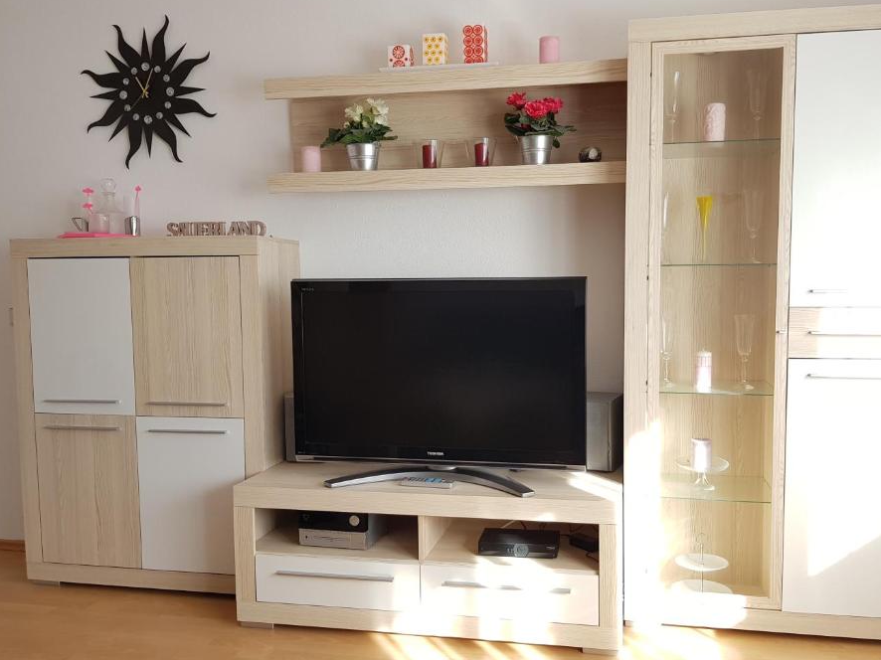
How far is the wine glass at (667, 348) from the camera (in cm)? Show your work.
Endpoints: (663, 318), (666, 388)
Real size ≈ 23.9 cm
Size in pixels = √((666 − 663)² + (388 − 318)²) = 70 px
Focal length ≈ 860 px
Distance = focal length × real size / size in pixels = 860 × 23.9 / 70 = 293.6 cm
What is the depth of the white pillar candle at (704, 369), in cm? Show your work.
Endpoints: (704, 350), (703, 393)
Real size ≈ 14.4 cm
Size in pixels = √((704 − 703)² + (393 − 350)²) = 43 px
Distance = focal length × real size / size in pixels = 860 × 14.4 / 43 = 288.0 cm
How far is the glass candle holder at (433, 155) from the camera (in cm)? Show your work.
Endpoints: (431, 139), (431, 168)
Real size ≈ 10.7 cm
Size in pixels = 168 − 139 = 29 px
Distance = focal length × real size / size in pixels = 860 × 10.7 / 29 = 317.3 cm
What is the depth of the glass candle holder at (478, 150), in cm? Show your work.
Endpoints: (480, 137), (480, 167)
Real size ≈ 10.6 cm
Size in pixels = 167 − 137 = 30 px
Distance = focal length × real size / size in pixels = 860 × 10.6 / 30 = 303.9 cm
